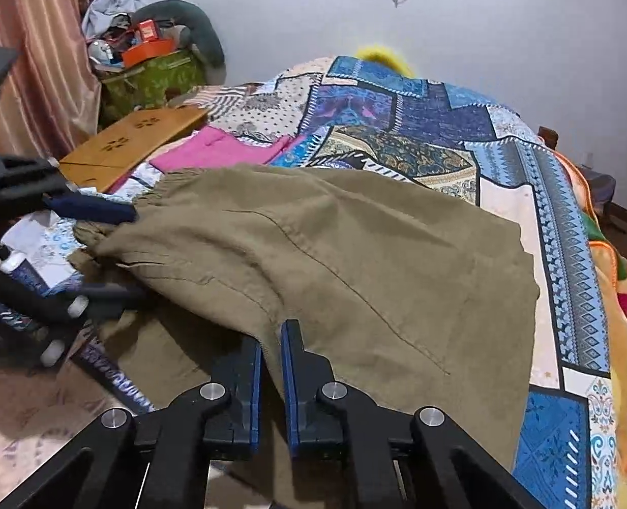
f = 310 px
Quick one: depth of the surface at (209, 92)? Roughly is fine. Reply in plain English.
Roughly 1003 mm from the viewpoint.

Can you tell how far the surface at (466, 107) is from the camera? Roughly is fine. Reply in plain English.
Its depth is about 568 mm.

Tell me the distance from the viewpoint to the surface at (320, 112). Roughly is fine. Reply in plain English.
Estimated at 647 mm.

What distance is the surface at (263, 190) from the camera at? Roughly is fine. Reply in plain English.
231 mm, roughly.

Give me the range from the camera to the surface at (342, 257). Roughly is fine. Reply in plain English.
Roughly 189 mm.

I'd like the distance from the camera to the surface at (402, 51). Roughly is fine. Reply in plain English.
That's 1224 mm.

